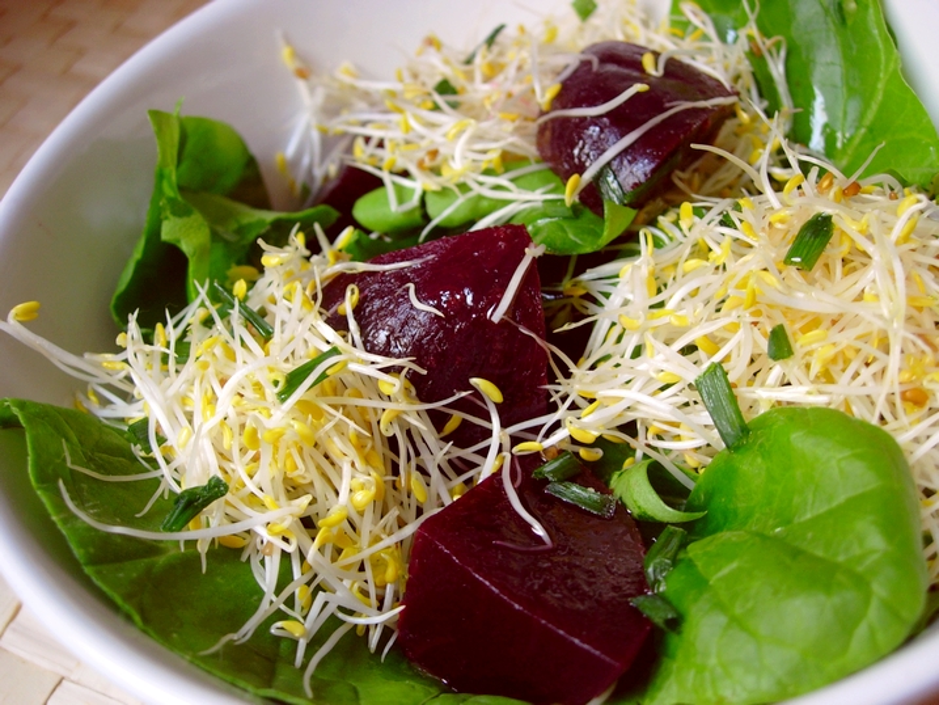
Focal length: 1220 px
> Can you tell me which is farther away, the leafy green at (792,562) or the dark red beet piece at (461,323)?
the dark red beet piece
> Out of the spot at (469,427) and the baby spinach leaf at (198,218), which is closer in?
the spot at (469,427)
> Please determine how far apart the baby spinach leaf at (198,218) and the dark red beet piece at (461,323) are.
approx. 6.4 cm
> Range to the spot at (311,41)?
approx. 26.9 cm
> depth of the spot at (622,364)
approx. 19.9 cm
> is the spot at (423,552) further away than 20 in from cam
no
